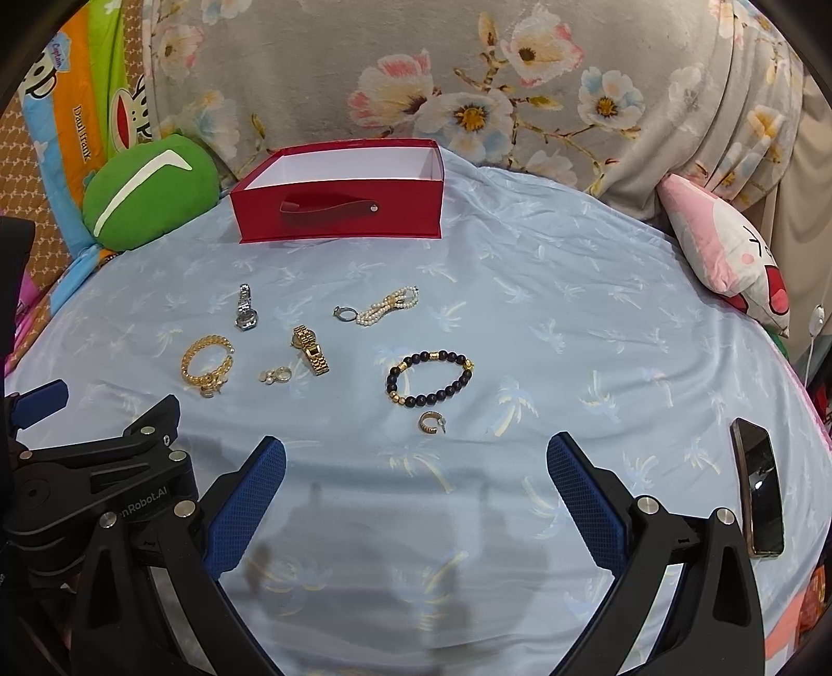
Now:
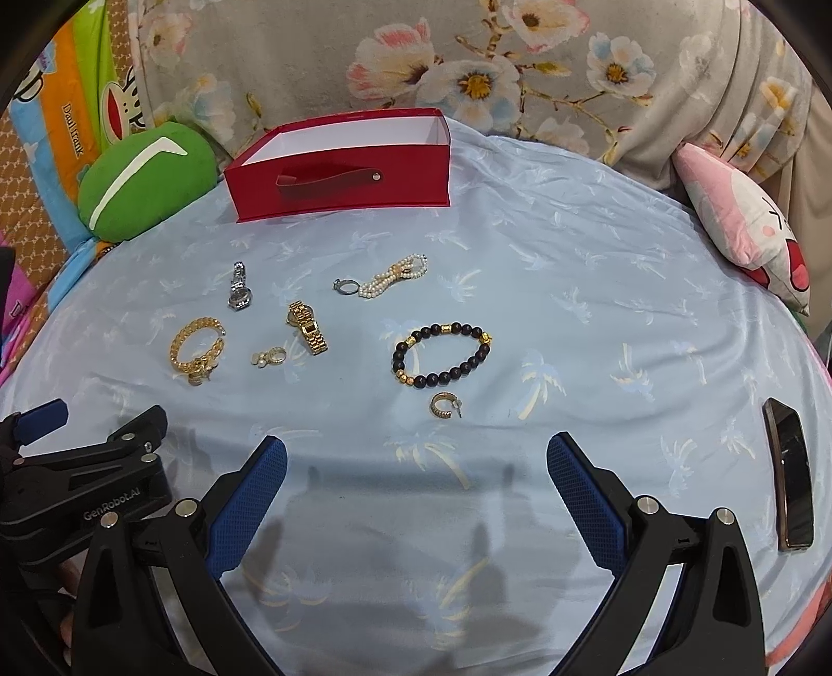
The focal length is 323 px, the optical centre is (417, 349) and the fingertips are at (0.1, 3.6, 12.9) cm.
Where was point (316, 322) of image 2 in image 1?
[319, 345]
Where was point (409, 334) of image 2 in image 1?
[401, 360]
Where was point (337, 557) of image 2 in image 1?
[334, 550]
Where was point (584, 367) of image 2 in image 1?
[555, 391]
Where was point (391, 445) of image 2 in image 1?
[383, 455]
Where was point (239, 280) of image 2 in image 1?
[246, 301]
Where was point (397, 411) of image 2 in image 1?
[388, 426]
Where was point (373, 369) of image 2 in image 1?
[368, 390]
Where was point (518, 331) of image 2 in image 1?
[498, 359]
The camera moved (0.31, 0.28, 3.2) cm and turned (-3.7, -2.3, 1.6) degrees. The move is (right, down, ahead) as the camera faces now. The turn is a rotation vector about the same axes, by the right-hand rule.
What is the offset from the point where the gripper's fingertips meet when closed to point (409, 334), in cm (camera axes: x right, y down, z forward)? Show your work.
Match in image 1: (401, 360)
Lens distortion: small
With the camera's turn undone = (401, 360) rotated by (3.7, 2.3, -1.6) degrees = (414, 339)
Shift in x = 414 - 409 = 5 px, too small to triangulate
Depth by eye: about 24.3 cm
Right of the camera = (x - centre x) * depth / focal length = (409 - 417) * 24.3 / 323 = -0.6 cm
Down from the camera = (y - centre y) * depth / focal length = (334 - 349) * 24.3 / 323 = -1.1 cm
Offset = (right, down, depth) - fingertips = (-0.6, -1.1, 24.3) - (0.1, 3.6, 12.9) = (-0.7, -4.7, 11.4) cm
If I closed now, would that point be between the fingertips? no
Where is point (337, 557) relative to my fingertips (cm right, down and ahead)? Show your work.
Match in image 1: (334, 550)
Lens distortion: large, but it mostly cancels out here
With the camera's turn undone = (334, 550) rotated by (3.7, 2.3, -1.6) degrees = (356, 522)
Shift in y = 522 - 557 = -35 px
Pixels from centre = 522 - 349 = 173 px
Depth = (focal length * move down - pixels from centre * move ahead) / shift = (323 * 0.28 - 173 * 3.2) / (-35) = (90.44 - 553.6) / (-35) = -463.16 / (-35) = 13.2 cm
Right of the camera: about -4.0 cm
Down from the camera: about 10.2 cm
Offset = (right, down, depth) - fingertips = (-4.0, 10.2, 13.2) - (0.1, 3.6, 12.9) = (-4.1, 6.6, 0.3) cm
If I closed now, would that point be between the fingertips? no
